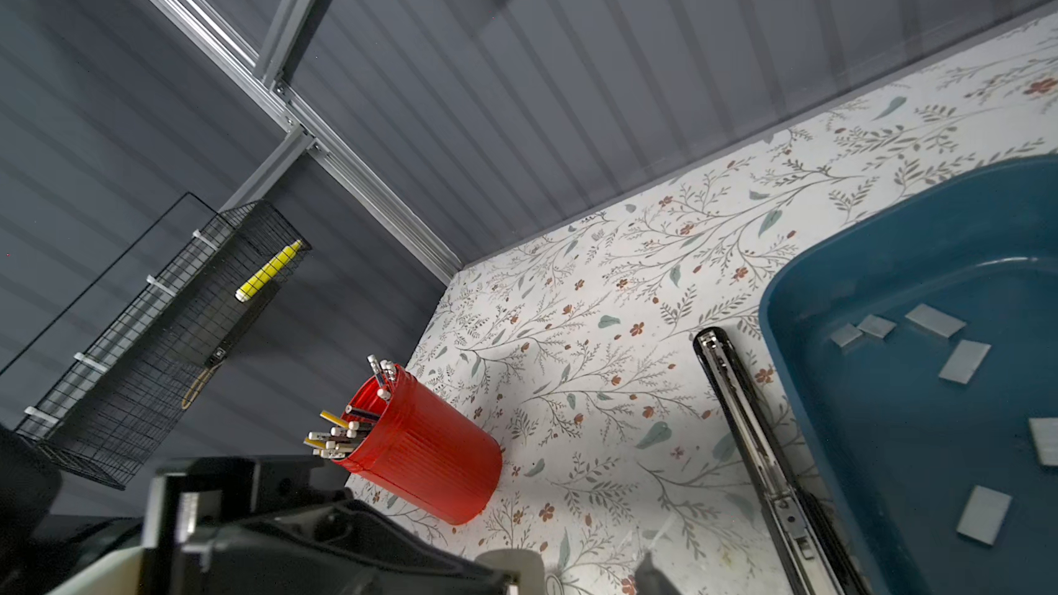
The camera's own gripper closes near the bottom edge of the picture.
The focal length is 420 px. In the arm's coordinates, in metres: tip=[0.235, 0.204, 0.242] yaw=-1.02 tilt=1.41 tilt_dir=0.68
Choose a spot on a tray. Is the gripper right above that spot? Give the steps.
Tray: at (1006, 246)
Spot straight below the gripper: below the picture
Gap right in the picture: about 0.226 m
Gap up in the picture: about 0.188 m
Picture right, in the arm's axes = (cos(yaw), sin(yaw)) = (cos(-1.02), sin(-1.02)) = (0.523, -0.852)
Picture up, in the arm's axes = (-sin(yaw), cos(yaw)) = (0.852, 0.523)
Move = gap right * picture right + gap up * picture up = 0.226 * (0.523, -0.852) + 0.188 * (0.852, 0.523) = (0.278, -0.094) m
New position = tip + move = (0.235, 0.204) + (0.278, -0.094) = (0.513, 0.110) m
Length of the move = sqrt(0.278^2 + (-0.094)^2) = 0.293 m
Lined up (within 0.02 m)? 0.293 >= 0.02, so no
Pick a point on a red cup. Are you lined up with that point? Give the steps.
Red cup: at (427, 455)
Spot straight below the gripper: below the picture
Gap right in the picture: about -0.207 m
Gap up in the picture: about 0.222 m
Picture right, in the arm's axes = (cos(yaw), sin(yaw)) = (cos(-1.02), sin(-1.02)) = (0.523, -0.852)
Picture up, in the arm's axes = (-sin(yaw), cos(yaw)) = (0.852, 0.523)
Move = gap right * picture right + gap up * picture up = -0.207 * (0.523, -0.852) + 0.222 * (0.852, 0.523) = (0.081, 0.292) m
New position = tip + move = (0.235, 0.204) + (0.081, 0.292) = (0.316, 0.496) m
Length of the move = sqrt(0.081^2 + 0.292^2) = 0.303 m
Lined up (within 0.02 m)? 0.303 >= 0.02, so no
